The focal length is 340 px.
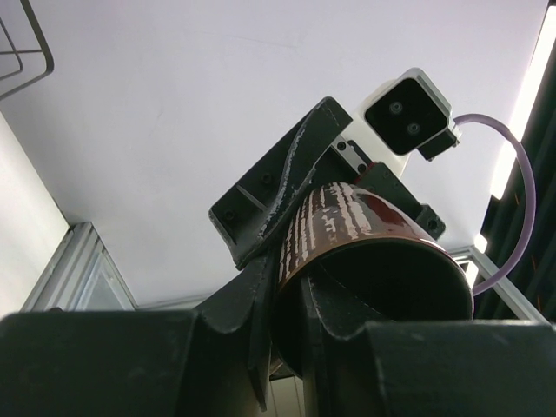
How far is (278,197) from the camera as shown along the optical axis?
0.15 meters

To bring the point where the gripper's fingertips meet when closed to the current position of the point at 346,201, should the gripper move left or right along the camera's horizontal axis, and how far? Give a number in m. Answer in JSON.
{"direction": "right", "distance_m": 0.025}

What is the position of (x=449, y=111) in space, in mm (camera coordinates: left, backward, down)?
(-105, -213, -61)

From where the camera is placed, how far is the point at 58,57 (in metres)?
0.53

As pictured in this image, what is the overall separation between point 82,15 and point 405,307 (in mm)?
600

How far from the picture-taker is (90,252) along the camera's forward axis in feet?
2.25

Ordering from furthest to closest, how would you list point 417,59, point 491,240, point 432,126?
point 491,240, point 417,59, point 432,126

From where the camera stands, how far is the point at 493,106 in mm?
673

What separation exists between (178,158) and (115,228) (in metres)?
0.22

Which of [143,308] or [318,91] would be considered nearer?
[318,91]

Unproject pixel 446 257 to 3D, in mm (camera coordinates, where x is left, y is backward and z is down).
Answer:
(-54, -110, 16)

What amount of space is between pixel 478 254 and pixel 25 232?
3.219 ft

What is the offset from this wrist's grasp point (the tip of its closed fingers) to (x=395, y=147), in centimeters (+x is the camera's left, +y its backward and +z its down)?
(-7.7, -8.4, -6.2)

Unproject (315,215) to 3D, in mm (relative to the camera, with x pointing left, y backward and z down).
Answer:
(-14, -138, 2)

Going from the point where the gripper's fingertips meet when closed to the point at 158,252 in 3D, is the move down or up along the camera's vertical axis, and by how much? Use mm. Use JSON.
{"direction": "down", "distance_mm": 80}

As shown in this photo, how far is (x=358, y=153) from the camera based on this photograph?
22.4cm

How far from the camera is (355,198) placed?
0.464 feet

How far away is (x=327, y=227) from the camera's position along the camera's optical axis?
11.9 cm

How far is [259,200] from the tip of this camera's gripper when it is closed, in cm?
4.9

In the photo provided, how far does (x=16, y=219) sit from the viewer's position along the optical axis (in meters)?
0.50

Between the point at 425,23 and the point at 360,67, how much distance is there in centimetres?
12.4

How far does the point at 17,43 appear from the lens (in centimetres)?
50.9

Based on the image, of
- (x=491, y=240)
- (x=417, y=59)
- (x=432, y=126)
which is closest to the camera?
(x=432, y=126)

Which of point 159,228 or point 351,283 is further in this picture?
point 159,228

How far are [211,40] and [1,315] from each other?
1.627ft

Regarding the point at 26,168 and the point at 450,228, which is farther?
the point at 450,228

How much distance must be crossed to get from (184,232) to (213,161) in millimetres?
188
